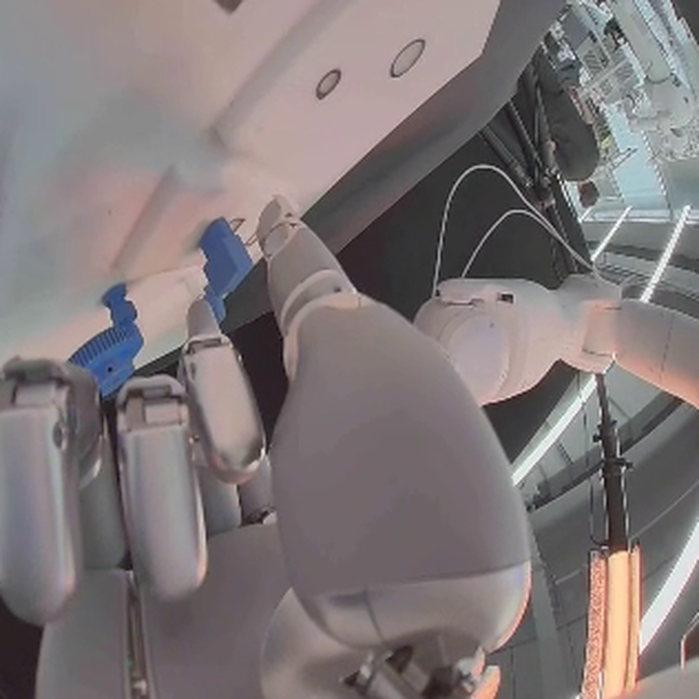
- the surface at (x=189, y=235) distance to camera: 5.0 inches
- the surface at (x=328, y=36)/the surface at (x=233, y=169) farther from lens: The surface at (x=233, y=169)
- the surface at (x=534, y=109)/the surface at (x=246, y=105) farther from lens: The surface at (x=534, y=109)
- the surface at (x=310, y=131) depth value: 5.2 inches
- sensor-to-surface at (x=251, y=147) distance: 4.3 inches
